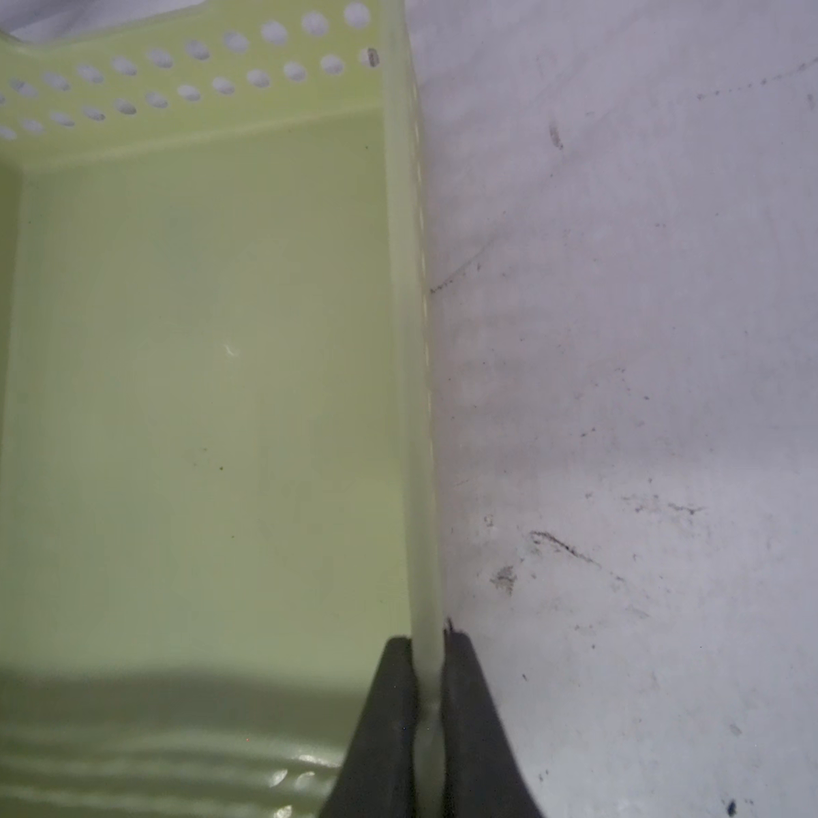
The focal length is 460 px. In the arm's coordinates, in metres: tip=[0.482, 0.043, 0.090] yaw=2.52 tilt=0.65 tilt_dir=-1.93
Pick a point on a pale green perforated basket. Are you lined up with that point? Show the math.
Pale green perforated basket: pixel (106, 518)
Going straight down, the gripper lands at: (457, 581)
Error right in the image ~ -0.138 m
Error up in the image ~ 0.019 m
Image right, in the arm's axes = (cos(yaw), sin(yaw)) = (cos(2.52), sin(2.52)) = (-0.813, 0.582)
Image up, in the arm's axes = (-sin(yaw), cos(yaw)) = (-0.582, -0.813)
Move = error right * image right + error up * image up = -0.138 * (-0.813, 0.582) + 0.019 * (-0.582, -0.813) = (0.101, -0.096) m
New position = tip + move = (0.482, 0.043) + (0.101, -0.096) = (0.583, -0.053) m
Distance to move = sqrt(0.101**2 + (-0.096)**2) = 0.139 m
Lined up (within 0.02 m)? 0.139 >= 0.02, so no
